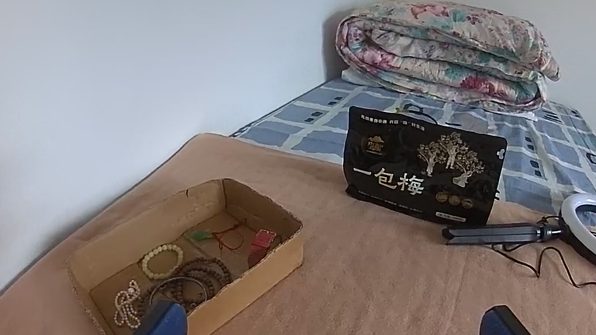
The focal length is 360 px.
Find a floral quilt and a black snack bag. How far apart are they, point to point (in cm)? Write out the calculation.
Floral quilt: pixel (466, 55), depth ≈ 101.1 cm
Black snack bag: pixel (415, 166), depth ≈ 51.1 cm
Difference in the image plane ≈ 51.9 cm
Depth difference = 101.1 − 51.1 = 50.0 cm
Distance = √(difference in the image plane² + depth difference²) = √(51.9² + 50.0²) = 72.1 cm
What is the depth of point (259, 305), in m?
0.389
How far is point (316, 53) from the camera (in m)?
1.123
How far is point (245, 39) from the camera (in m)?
0.768
